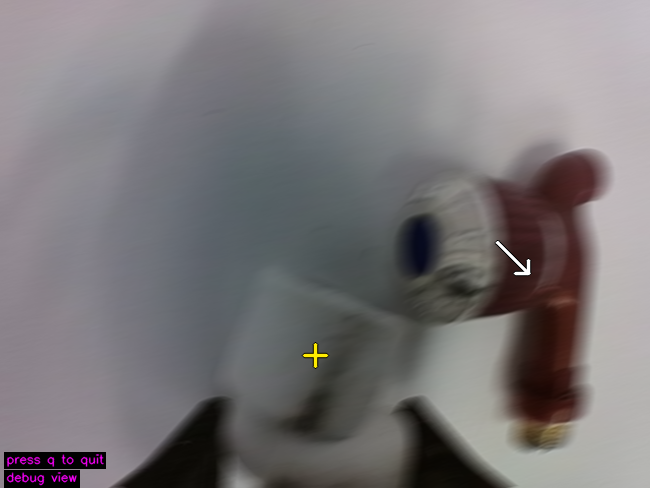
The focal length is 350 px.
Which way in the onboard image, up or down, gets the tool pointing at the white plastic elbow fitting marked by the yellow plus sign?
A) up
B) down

A

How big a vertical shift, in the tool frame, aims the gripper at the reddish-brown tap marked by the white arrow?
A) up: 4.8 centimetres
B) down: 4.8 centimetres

A

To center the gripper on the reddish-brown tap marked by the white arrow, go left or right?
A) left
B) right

B

